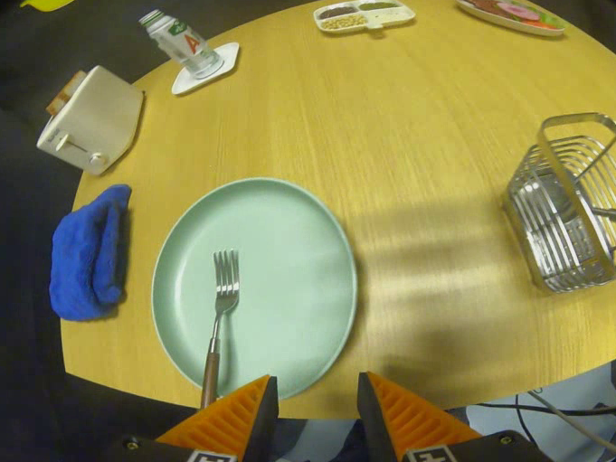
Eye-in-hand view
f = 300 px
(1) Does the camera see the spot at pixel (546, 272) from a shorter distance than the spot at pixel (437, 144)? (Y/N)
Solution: Y
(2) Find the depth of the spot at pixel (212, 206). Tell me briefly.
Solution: Somewhere near 0.269 m.
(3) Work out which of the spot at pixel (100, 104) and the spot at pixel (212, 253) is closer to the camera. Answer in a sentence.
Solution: The spot at pixel (212, 253) is in front.
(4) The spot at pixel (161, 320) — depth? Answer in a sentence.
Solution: It's 0.241 m away.
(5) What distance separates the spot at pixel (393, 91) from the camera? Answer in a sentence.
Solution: It's 0.266 m away.
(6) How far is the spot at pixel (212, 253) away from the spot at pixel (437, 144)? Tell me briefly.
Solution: 0.229 m or so.
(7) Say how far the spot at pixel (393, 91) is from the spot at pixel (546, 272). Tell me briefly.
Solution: About 0.239 m, straight-line.
